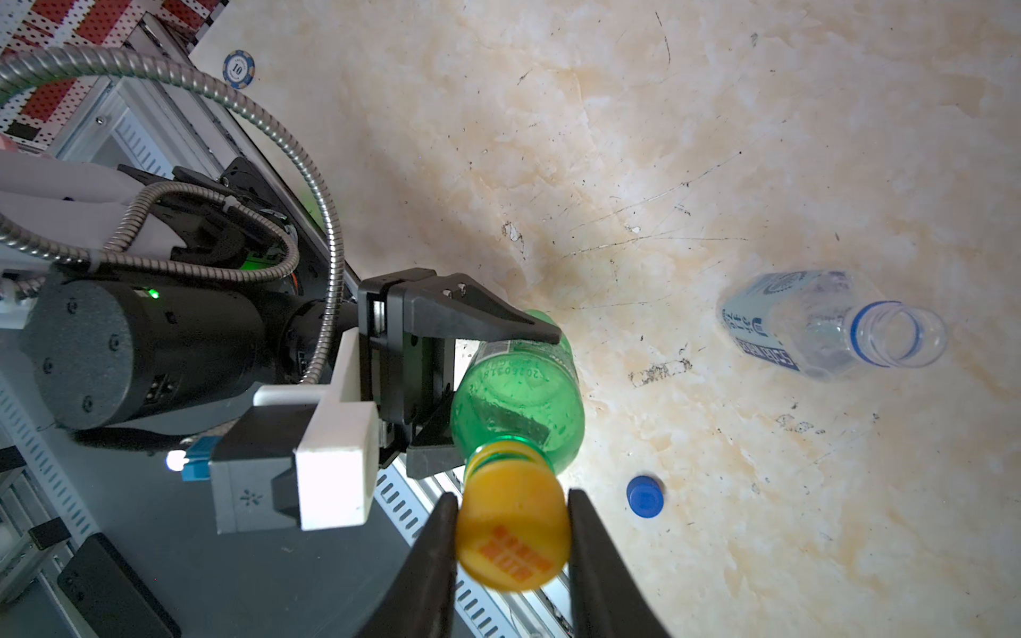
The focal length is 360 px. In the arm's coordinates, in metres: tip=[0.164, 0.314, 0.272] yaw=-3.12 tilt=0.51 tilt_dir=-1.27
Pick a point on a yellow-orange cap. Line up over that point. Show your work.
Yellow-orange cap: pixel (513, 543)
Where the gripper would land: (516, 517)
Offset right in the picture ≈ 0.001 m
Offset up in the picture ≈ 0.002 m
Picture right, in the arm's axes = (cos(yaw), sin(yaw)) = (cos(-3.12), sin(-3.12)) = (-1.000, -0.022)
Picture up, in the arm's axes = (-sin(yaw), cos(yaw)) = (0.022, -1.000)
Move = offset right × picture right + offset up × picture up = 0.001 × (-1.000, -0.022) + 0.002 × (0.022, -1.000) = (-0.001, -0.002) m
New position = tip + move = (0.164, 0.314) + (-0.001, -0.002) = (0.163, 0.312) m
Length of the move = √((-0.001)² + (-0.002)²) = 0.002 m
Lined up to begin with (within 0.02 m)? 0.002 < 0.02, so yes
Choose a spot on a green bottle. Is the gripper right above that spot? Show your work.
Green bottle: pixel (519, 403)
Where the gripper would land: (516, 517)
Offset right in the picture ≈ -0.007 m
Offset up in the picture ≈ 0.018 m
Picture right, in the arm's axes = (cos(yaw), sin(yaw)) = (cos(-3.12), sin(-3.12)) = (-1.000, -0.022)
Picture up, in the arm's axes = (-sin(yaw), cos(yaw)) = (0.022, -1.000)
Move = offset right × picture right + offset up × picture up = -0.007 × (-1.000, -0.022) + 0.018 × (0.022, -1.000) = (0.007, -0.018) m
New position = tip + move = (0.164, 0.314) + (0.007, -0.018) = (0.171, 0.296) m
Length of the move = √(0.007² + (-0.018)²) = 0.019 m
Lined up (within 0.02 m)? 0.019 < 0.02, so yes
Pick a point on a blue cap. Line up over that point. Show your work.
Blue cap: pixel (645, 496)
Where the gripper would land: (516, 517)
Offset right in the picture ≈ 0.083 m
Offset up in the picture ≈ -0.100 m, ignoring height (the point only appears above the landing spot because of the viewpoint)
Picture right, in the arm's axes = (cos(yaw), sin(yaw)) = (cos(-3.12), sin(-3.12)) = (-1.000, -0.022)
Picture up, in the arm's axes = (-sin(yaw), cos(yaw)) = (0.022, -1.000)
Move = offset right × picture right + offset up × picture up = 0.083 × (-1.000, -0.022) + (-0.100) × (0.022, -1.000) = (-0.085, 0.098) m
New position = tip + move = (0.164, 0.314) + (-0.085, 0.098) = (0.079, 0.412) m
Length of the move = √((-0.085)² + 0.098²) = 0.130 m
Lined up to begin with (within 0.02 m)? 0.130 ≥ 0.02, so no
